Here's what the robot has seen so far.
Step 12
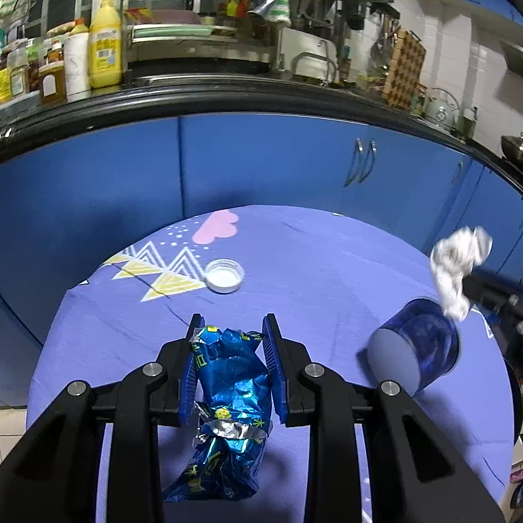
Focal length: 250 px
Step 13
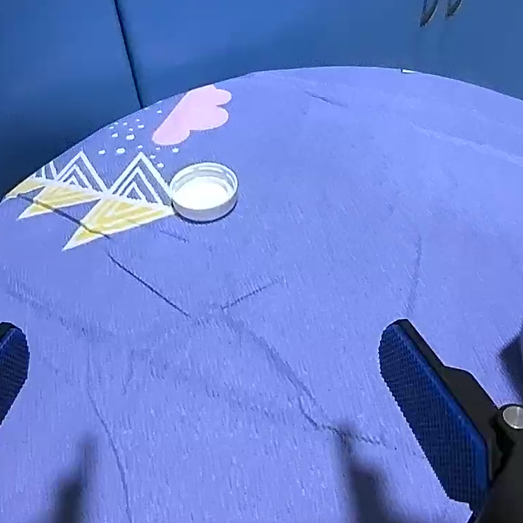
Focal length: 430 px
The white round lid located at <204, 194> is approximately 40 mm in width.
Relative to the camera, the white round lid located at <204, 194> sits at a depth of 253 mm.
